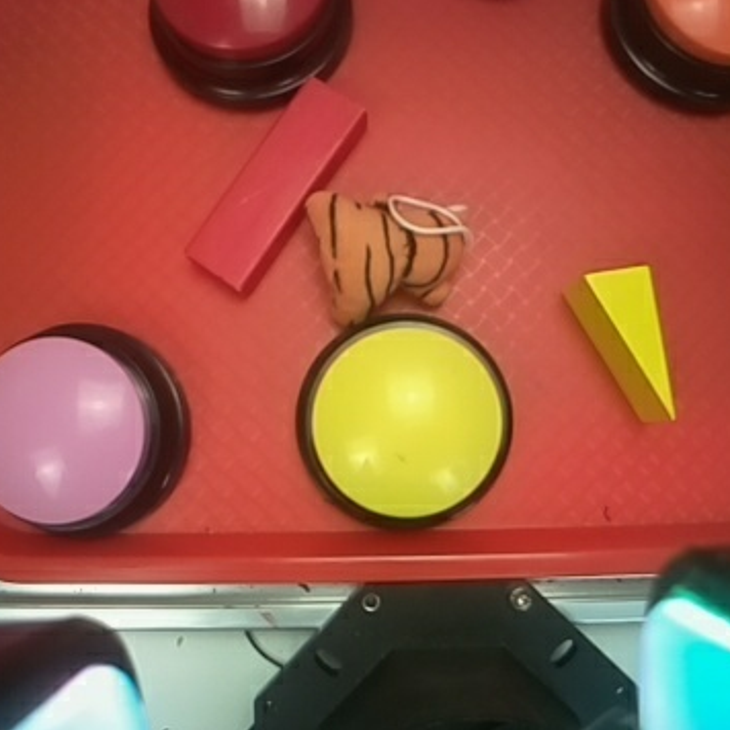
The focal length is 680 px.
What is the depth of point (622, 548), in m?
0.271
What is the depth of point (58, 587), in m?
0.277
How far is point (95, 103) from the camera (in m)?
0.284
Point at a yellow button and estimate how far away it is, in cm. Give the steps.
Location: (404, 421)
Edges: (300, 422), (509, 422)
Size in the image = 509 - 300 = 209 px
True size ~ 7.9 cm
Depth = focal length * true size / size in the image = 680 * 7.9 / 209 = 25.7 cm
